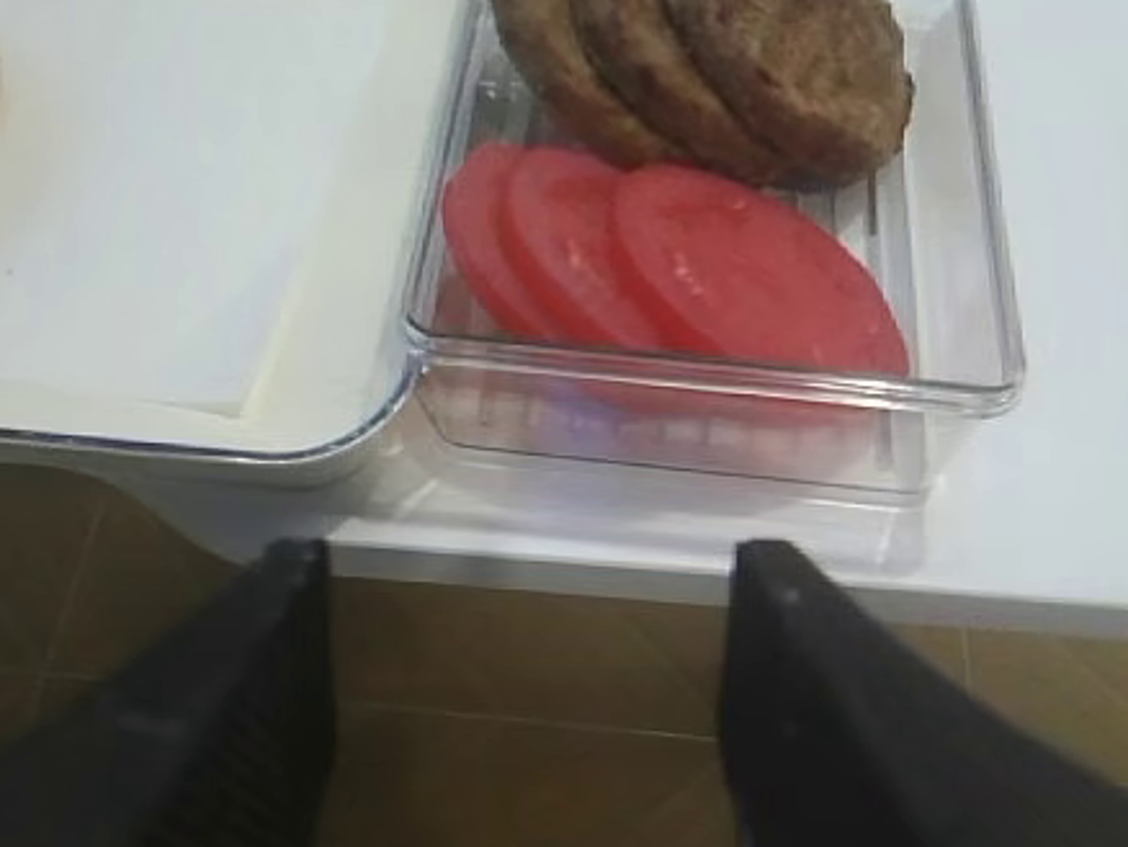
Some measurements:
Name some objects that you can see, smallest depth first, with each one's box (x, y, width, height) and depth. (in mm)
1. red tomato slice: [443, 142, 116, 198]; 296 mm
2. red tomato slice: [502, 147, 160, 203]; 300 mm
3. red tomato slice: [613, 167, 296, 209]; 306 mm

